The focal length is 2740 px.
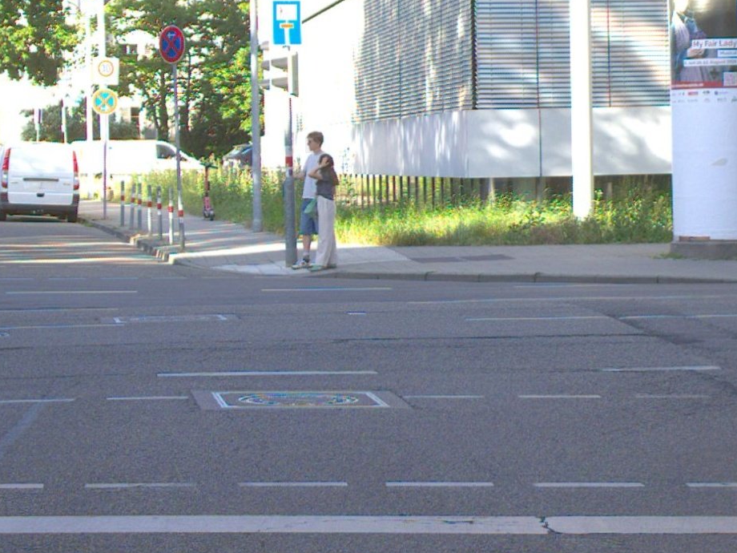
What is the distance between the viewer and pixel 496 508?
39.7 feet

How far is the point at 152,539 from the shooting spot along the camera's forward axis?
1103 centimetres

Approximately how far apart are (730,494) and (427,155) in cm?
4263

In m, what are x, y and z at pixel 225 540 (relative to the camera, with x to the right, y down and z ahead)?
(-0.57, 1.05, 11.00)

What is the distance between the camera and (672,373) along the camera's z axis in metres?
18.7

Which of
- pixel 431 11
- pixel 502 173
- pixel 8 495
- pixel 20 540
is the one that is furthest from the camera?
pixel 431 11

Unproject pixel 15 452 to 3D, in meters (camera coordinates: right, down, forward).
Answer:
(-1.80, 0.89, 14.06)

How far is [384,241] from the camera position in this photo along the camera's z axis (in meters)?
41.7

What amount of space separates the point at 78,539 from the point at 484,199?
38459 mm

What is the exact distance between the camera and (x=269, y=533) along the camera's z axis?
1127 centimetres

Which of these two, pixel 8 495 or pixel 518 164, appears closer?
pixel 8 495

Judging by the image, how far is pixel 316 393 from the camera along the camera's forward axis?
17.2 m

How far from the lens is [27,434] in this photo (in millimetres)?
14957

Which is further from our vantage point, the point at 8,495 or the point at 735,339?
the point at 735,339

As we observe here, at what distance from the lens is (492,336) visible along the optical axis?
22.1 meters

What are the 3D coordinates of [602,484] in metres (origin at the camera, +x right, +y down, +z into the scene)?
(1.10, 0.97, 12.92)

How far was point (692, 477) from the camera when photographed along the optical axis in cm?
1322

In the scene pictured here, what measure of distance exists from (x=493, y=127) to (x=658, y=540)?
35.8 meters

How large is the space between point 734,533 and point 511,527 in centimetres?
93

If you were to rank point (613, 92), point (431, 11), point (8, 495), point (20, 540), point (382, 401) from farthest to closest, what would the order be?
point (431, 11) → point (613, 92) → point (382, 401) → point (8, 495) → point (20, 540)

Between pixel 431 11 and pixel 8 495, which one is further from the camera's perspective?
pixel 431 11

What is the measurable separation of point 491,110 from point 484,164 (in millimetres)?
1355

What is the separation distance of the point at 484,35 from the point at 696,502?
3643 cm
